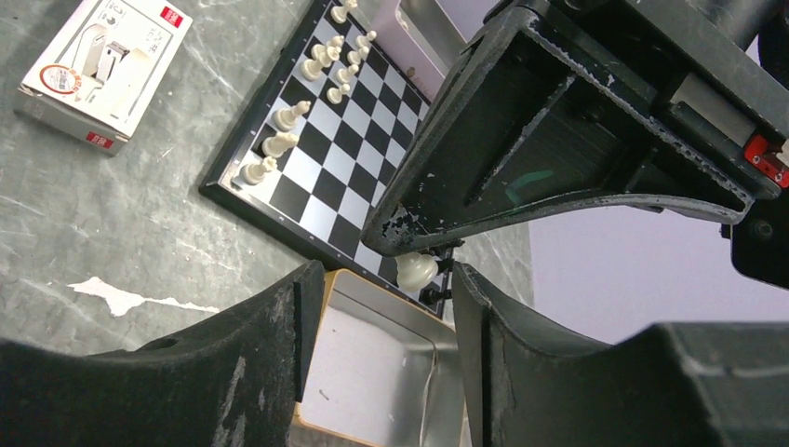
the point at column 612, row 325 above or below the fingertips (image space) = below
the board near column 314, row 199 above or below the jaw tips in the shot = above
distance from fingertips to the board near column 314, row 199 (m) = 0.220
